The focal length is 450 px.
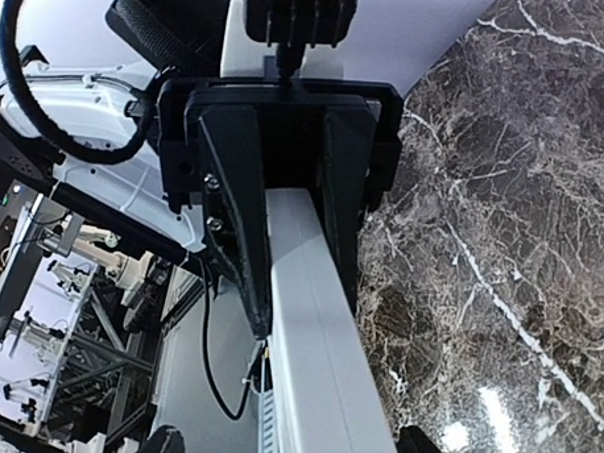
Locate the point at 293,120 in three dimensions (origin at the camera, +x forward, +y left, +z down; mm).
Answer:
(164, 3, -39)

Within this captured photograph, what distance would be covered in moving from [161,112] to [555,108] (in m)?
0.345

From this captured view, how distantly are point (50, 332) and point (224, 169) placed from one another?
3.667 metres

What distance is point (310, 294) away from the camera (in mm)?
118

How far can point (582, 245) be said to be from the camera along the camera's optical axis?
0.281 meters

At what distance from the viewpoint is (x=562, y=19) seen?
391 mm

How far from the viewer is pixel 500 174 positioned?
385 mm

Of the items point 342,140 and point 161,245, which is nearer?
point 342,140

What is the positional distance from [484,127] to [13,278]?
0.990 meters

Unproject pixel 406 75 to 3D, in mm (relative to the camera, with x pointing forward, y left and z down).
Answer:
(624, -154, -219)

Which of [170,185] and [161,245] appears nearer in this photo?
[170,185]

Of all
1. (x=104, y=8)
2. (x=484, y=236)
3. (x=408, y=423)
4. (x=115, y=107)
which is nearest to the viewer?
(x=115, y=107)

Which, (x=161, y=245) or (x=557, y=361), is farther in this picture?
(x=161, y=245)

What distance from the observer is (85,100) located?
1.030ft

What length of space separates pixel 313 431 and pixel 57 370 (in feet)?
11.756

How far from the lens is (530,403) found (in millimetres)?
258

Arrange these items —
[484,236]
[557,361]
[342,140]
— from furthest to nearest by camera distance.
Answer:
[484,236]
[557,361]
[342,140]

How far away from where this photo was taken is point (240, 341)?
65.5 centimetres

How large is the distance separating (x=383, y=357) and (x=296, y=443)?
341mm

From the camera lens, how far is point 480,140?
43.0 centimetres

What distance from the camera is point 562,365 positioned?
0.830 feet

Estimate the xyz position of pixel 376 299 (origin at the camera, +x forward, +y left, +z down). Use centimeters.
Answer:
(45.4, -7.6, 7.5)

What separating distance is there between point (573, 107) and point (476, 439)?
28.4cm
